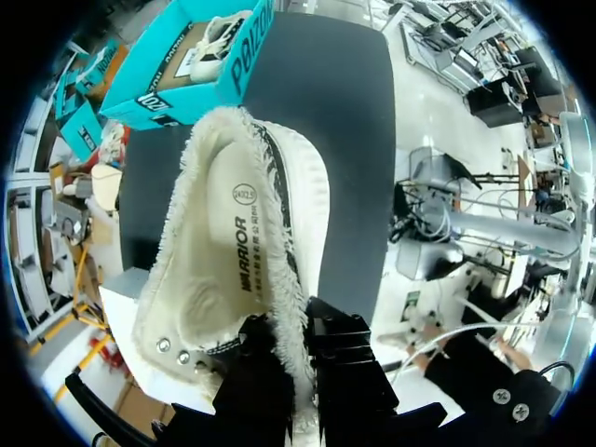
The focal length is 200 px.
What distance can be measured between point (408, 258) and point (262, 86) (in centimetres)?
111.4

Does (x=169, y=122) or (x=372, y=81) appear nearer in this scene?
(x=169, y=122)

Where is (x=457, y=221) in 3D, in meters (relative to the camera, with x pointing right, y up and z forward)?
(0.854, 0.044, 0.849)

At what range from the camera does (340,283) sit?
43.6 centimetres

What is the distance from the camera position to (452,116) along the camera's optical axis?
45.85 inches

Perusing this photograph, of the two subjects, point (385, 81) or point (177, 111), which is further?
point (385, 81)

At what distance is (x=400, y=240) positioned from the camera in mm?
1134

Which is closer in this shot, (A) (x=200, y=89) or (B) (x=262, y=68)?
(A) (x=200, y=89)

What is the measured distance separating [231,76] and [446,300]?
6.908ft

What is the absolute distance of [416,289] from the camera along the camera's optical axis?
133.0 centimetres

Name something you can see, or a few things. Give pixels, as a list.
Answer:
- shoe (234, 262)

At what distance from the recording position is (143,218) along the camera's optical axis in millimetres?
357

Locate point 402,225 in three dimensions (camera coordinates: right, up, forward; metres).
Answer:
(0.618, 0.021, 1.122)

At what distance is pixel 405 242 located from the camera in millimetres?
1091

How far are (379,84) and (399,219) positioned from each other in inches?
34.36

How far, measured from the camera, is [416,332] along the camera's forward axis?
1351mm

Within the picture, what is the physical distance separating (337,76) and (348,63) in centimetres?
6.5

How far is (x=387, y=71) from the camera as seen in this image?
0.37 metres
